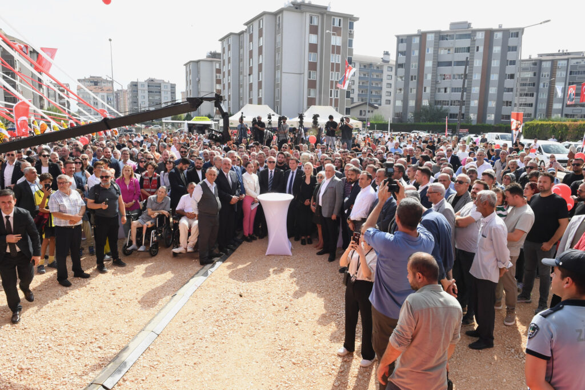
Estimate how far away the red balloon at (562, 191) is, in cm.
653.9
